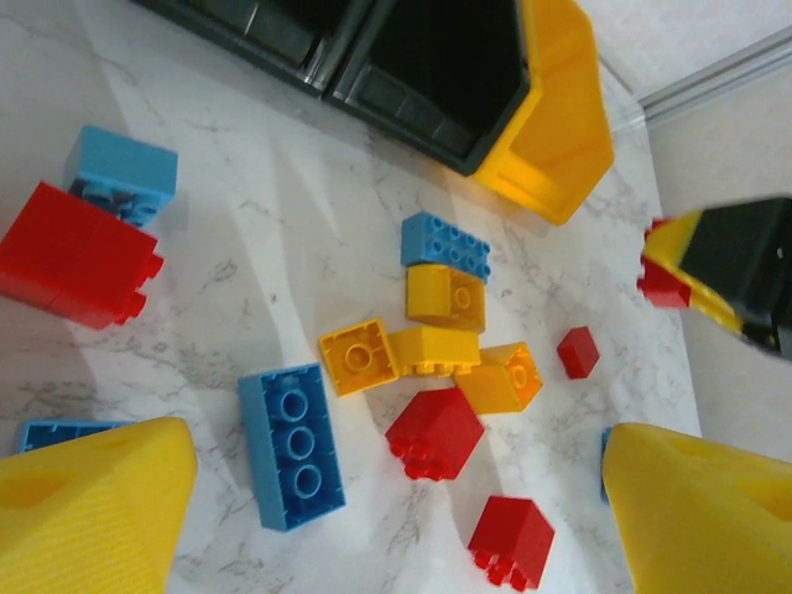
**Question:** Which direction, left or right, is a sideways-moving arm going if it passes over the long blue lego @ (291,447) before the big red block @ (74,254)?
**Answer:** left

**Question:** Suppose a robot labels objects in order along a horizontal pass, and the long blue lego @ (291,447) gets a later label than the big red block @ (74,254). Did it start at the left or right?
**Answer:** left

